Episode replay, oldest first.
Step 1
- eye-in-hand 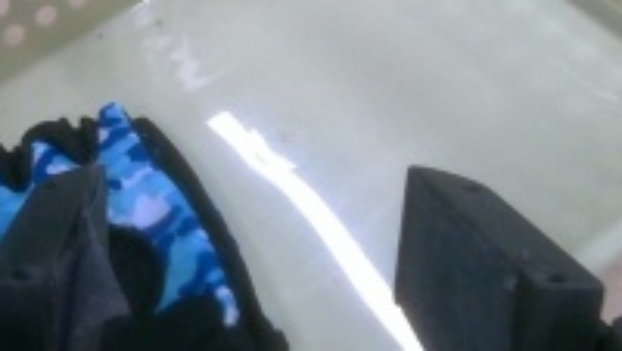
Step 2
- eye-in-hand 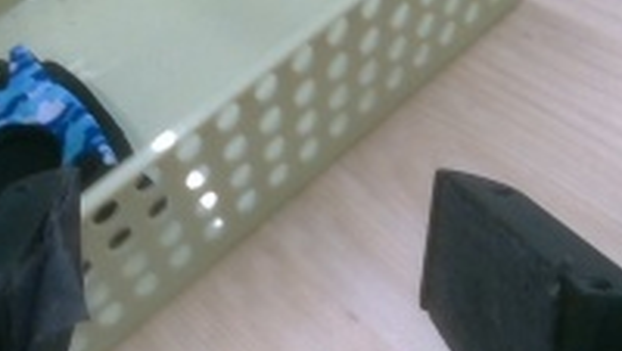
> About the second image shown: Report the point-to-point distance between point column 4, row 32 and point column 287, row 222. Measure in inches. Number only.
7.3
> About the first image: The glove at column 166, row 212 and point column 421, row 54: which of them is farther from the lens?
point column 421, row 54
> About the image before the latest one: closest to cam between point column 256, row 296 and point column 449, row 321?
point column 449, row 321
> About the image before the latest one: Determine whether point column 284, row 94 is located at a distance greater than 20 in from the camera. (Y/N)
N
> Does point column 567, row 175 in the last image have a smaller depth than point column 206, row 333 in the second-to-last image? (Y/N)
N
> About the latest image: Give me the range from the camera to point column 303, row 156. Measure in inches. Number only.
9.6
